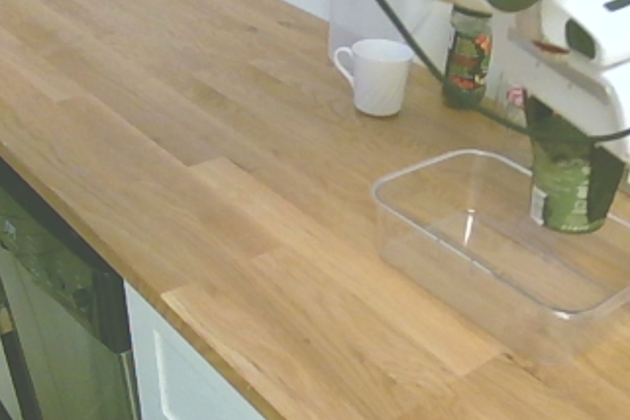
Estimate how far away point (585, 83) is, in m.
0.58
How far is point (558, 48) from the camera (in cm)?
57.8
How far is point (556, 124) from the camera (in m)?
0.70
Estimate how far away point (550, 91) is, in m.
0.63
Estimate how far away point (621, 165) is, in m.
0.63
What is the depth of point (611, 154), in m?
0.61
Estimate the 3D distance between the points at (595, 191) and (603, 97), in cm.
10.3
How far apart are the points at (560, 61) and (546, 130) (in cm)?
9.8
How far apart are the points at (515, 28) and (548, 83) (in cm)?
5.9
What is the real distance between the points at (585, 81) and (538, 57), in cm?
6.1
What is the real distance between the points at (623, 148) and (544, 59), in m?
0.11
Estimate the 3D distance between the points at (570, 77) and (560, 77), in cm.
1.4
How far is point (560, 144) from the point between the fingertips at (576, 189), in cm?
4.5
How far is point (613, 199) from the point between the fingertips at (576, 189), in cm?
4.9
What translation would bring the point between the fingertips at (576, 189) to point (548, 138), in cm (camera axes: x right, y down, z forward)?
-2.6, -4.6, -0.3
